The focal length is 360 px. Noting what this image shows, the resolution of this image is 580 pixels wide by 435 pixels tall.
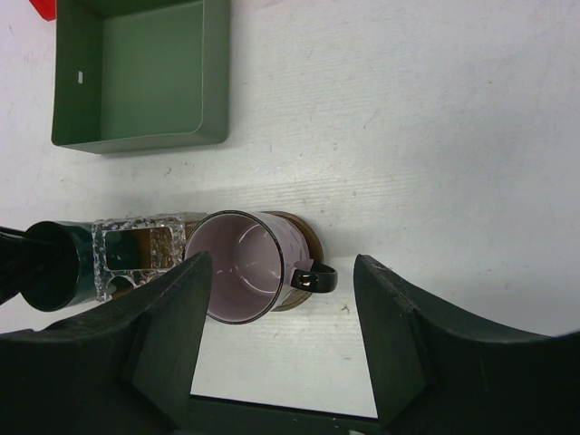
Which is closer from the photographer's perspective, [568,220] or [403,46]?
[568,220]

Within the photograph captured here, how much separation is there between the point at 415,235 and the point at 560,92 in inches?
6.83

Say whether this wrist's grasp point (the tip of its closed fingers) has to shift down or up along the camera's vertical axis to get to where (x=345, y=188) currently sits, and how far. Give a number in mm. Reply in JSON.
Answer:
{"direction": "up", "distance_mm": 48}

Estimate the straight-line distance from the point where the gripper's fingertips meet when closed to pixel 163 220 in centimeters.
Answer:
18.6

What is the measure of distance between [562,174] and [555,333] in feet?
0.448

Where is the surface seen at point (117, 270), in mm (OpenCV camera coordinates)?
(-155, 49, 323)

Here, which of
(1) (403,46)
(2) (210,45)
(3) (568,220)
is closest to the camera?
(3) (568,220)

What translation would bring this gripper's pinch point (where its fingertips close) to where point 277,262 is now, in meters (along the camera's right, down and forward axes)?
(-0.007, 0.027, 0.203)

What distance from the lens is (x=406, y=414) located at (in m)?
0.086

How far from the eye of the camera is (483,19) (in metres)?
0.328

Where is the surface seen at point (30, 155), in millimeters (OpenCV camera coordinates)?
(-375, -89, 513)

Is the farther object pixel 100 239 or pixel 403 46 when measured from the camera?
pixel 403 46

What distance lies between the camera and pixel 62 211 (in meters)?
0.489

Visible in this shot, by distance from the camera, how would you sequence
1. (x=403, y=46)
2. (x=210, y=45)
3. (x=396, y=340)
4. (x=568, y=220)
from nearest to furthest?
1. (x=396, y=340)
2. (x=568, y=220)
3. (x=403, y=46)
4. (x=210, y=45)

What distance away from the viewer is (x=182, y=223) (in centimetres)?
29.8

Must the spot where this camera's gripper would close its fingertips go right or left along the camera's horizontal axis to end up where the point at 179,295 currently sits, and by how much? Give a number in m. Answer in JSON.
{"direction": "left", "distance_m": 0.030}

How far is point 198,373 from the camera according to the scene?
41.4cm

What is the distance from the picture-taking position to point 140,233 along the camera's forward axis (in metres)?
0.358

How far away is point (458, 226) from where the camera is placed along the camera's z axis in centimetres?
32.9

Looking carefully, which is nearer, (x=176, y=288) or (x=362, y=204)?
(x=176, y=288)

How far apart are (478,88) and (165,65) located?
13.98 inches

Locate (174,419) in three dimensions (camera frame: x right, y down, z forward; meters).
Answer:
(-0.034, 0.060, 0.104)

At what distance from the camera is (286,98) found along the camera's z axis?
1.275ft

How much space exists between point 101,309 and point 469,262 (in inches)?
12.62

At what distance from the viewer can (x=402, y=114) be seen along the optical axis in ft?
1.144

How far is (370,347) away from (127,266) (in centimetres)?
27.6

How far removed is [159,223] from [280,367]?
20.2 centimetres
